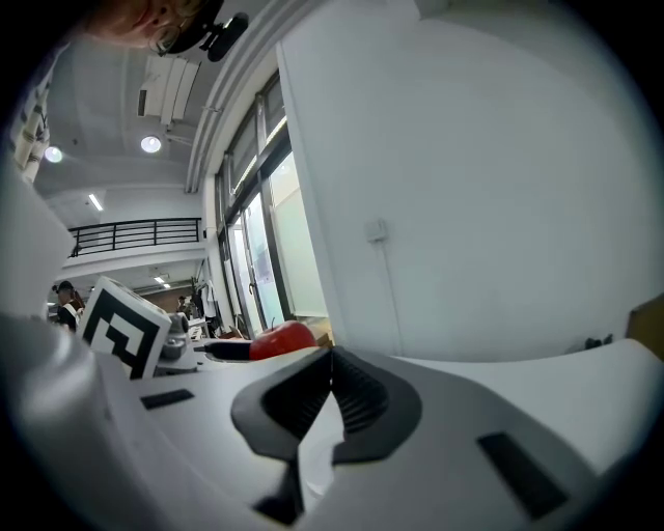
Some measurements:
Input: What's the camera's distance to the apple? In metres, please.
Output: ~0.15 metres
Input: Identify whichever of the spot at column 353, row 165 and the spot at column 273, row 289 lies farther from the camera.
Output: The spot at column 273, row 289
